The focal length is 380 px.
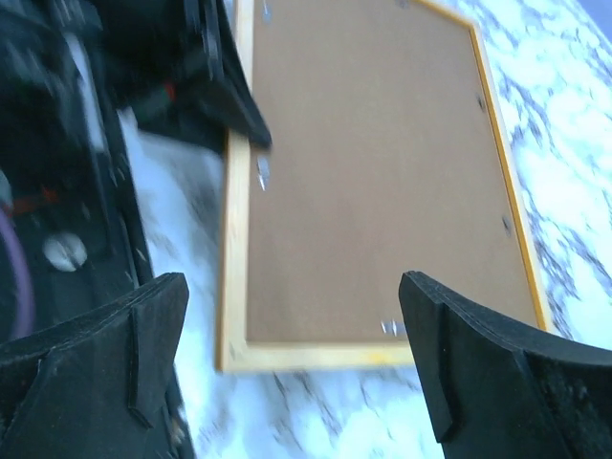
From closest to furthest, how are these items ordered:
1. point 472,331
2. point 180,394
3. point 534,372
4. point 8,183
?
point 534,372
point 472,331
point 180,394
point 8,183

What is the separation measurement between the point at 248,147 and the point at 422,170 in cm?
19.1

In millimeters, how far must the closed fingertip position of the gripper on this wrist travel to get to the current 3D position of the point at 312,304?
120

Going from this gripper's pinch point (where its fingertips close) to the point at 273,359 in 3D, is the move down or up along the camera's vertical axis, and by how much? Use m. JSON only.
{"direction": "down", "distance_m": 0.059}

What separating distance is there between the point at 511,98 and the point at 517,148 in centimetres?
8.0

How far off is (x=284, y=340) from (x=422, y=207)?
0.643 feet

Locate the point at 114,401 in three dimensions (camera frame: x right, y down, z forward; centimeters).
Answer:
(-4.8, 4.2, 9.2)

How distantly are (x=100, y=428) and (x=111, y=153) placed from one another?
1.103ft

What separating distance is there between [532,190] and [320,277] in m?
0.323

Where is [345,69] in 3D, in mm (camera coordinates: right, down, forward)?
(36, -159, 367)

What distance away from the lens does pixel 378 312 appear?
0.293m

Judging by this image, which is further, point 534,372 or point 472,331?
point 472,331

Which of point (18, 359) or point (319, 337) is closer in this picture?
point (18, 359)

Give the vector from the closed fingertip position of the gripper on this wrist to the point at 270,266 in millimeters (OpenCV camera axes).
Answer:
(-20, 4, 108)

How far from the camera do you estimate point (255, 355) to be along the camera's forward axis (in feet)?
0.739

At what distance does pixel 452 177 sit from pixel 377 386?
225mm

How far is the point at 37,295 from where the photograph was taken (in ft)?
1.009

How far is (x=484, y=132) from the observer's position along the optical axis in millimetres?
437

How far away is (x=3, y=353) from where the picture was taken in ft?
0.235

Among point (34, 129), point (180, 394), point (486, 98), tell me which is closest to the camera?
point (34, 129)

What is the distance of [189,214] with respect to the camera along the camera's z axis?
1.175 ft

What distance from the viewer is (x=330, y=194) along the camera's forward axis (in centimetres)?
30.8

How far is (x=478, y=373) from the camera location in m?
0.084

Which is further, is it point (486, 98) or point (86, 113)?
point (486, 98)

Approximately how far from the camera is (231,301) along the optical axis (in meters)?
0.230

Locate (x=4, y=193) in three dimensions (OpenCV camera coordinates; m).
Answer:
(-0.266, -0.033, 0.324)

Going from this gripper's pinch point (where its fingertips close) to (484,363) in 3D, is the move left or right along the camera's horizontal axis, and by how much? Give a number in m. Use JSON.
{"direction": "right", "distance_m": 0.044}
